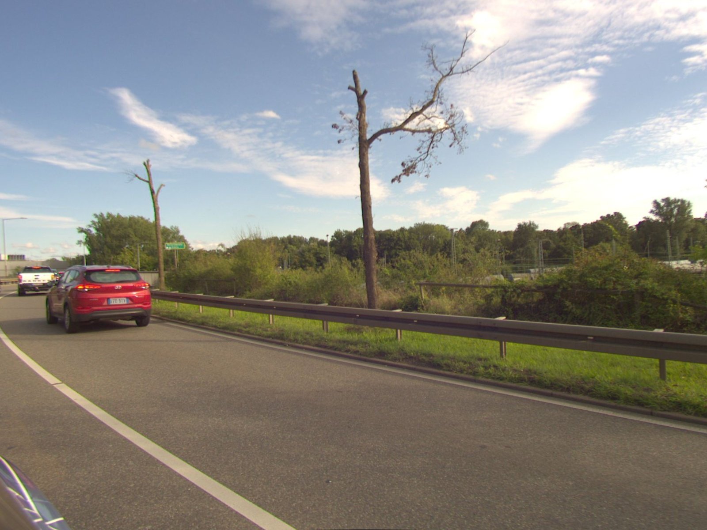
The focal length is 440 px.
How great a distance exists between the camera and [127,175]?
665 inches

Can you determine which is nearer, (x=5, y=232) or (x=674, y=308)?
(x=674, y=308)

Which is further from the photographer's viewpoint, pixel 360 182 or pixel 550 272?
pixel 550 272

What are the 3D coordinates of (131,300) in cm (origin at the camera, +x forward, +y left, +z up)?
(1087, 538, -84)

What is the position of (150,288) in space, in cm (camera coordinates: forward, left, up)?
(1132, 514, -58)

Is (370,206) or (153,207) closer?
(370,206)

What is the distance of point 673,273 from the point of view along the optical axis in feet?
28.3

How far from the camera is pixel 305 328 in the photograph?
31.7 ft

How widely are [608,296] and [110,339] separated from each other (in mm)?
11274

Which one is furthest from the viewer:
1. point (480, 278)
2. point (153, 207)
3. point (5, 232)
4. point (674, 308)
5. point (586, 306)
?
point (5, 232)

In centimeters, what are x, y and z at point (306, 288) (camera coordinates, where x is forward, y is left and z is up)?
(1758, 186, -91)

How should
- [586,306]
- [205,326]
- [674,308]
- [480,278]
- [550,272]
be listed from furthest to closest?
[480,278], [205,326], [550,272], [586,306], [674,308]

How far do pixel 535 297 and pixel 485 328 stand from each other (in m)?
4.32

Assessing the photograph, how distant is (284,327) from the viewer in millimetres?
9876

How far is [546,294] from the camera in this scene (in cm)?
1060

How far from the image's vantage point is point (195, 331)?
1105 centimetres

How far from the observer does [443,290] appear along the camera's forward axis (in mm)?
11966

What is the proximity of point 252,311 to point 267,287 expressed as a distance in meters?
8.47

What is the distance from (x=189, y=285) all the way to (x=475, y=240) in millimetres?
14939

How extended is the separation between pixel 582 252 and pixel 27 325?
15254mm

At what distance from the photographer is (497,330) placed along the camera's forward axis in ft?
20.0

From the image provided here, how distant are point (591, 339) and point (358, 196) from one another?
5113mm

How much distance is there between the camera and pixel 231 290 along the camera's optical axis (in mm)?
19656
